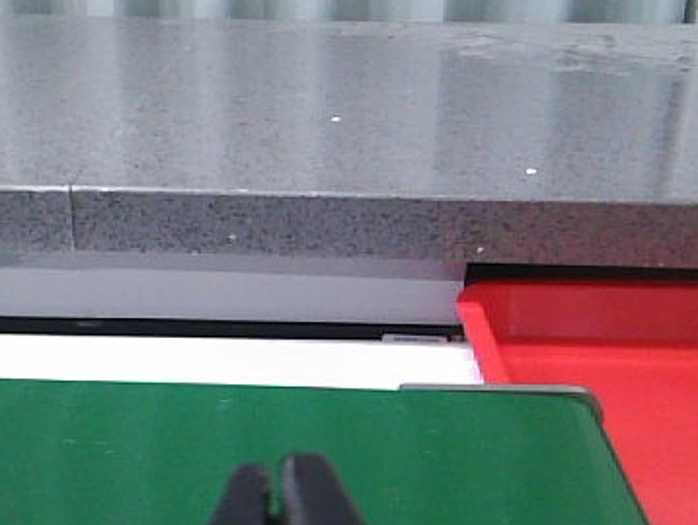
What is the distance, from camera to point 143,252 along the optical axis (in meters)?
0.536

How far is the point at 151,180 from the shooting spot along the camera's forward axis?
534mm

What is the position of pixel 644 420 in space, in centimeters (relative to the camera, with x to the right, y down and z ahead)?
(14.7, 7.9, 49.5)

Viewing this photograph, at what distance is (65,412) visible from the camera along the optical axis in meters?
0.355

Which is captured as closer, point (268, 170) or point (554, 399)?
point (554, 399)

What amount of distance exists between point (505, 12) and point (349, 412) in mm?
733

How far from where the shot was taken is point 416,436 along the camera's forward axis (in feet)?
1.159

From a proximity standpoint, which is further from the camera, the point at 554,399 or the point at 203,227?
the point at 203,227

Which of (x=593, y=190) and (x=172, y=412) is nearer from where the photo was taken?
(x=172, y=412)

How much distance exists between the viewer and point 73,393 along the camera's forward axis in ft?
1.208

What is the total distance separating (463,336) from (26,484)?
0.319 m

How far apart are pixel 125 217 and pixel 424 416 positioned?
237 millimetres

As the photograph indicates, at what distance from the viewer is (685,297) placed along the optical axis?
0.560 metres

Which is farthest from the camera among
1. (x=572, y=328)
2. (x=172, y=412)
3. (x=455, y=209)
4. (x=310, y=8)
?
(x=310, y=8)

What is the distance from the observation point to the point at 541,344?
56.8 centimetres

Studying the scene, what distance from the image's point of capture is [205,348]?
55.6 centimetres

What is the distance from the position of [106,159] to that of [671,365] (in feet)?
1.135

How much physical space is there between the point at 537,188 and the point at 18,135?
32.4 cm

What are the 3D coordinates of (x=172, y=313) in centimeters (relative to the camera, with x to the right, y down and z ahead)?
(-10.7, 3.1, 57.5)

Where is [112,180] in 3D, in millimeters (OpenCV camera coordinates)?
(-133, -46, 532)

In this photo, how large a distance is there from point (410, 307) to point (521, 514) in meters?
0.268

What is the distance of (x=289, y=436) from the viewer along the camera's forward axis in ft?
1.146

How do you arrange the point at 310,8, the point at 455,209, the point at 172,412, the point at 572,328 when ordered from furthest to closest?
the point at 310,8
the point at 572,328
the point at 455,209
the point at 172,412
